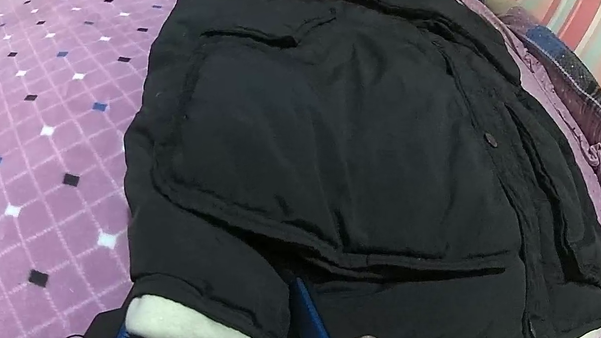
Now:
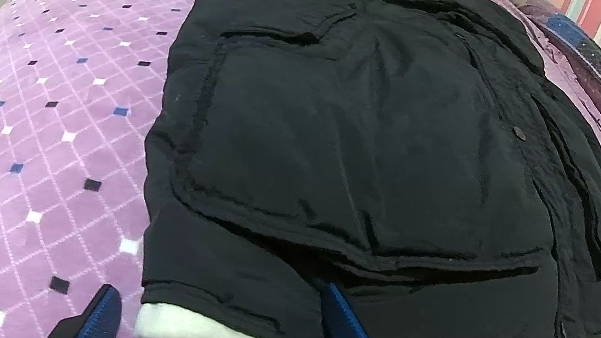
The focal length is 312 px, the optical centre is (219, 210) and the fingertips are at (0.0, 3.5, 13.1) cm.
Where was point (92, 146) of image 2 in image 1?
[70, 141]
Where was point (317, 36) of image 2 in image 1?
[297, 40]
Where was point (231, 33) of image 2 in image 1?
[213, 32]
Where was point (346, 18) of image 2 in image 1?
[326, 23]
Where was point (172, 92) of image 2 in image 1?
[152, 89]
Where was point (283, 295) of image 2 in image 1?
[259, 288]
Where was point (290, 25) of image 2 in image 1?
[270, 28]
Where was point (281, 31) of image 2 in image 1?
[262, 33]
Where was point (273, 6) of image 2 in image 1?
[255, 8]
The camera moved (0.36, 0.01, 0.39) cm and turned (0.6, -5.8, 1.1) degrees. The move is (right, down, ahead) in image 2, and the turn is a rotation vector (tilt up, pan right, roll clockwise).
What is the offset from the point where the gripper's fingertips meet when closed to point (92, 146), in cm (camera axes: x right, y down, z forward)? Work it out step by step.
In image 1: (70, 141)
Lens distortion: too large to triangulate
Estimated depth ≈ 15.3 cm
Right of the camera ≈ -6.7 cm
Down from the camera ≈ -3.4 cm
Offset = (right, down, depth) - fingertips = (-6.7, -3.4, 15.3) - (0.0, 3.5, 13.1) = (-6.7, -6.9, 2.2) cm
If I closed now, would that point be between the fingertips? no
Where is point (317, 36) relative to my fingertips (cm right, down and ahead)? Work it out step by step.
In image 1: (297, 40)
Lens distortion: too large to triangulate
Estimated depth ≈ 16.0 cm
Right of the camera ≈ 5.9 cm
Down from the camera ≈ -10.4 cm
Offset = (right, down, depth) - fingertips = (5.9, -10.4, 16.0) - (0.0, 3.5, 13.1) = (5.9, -13.9, 2.9) cm
If I closed now, would that point be between the fingertips? no
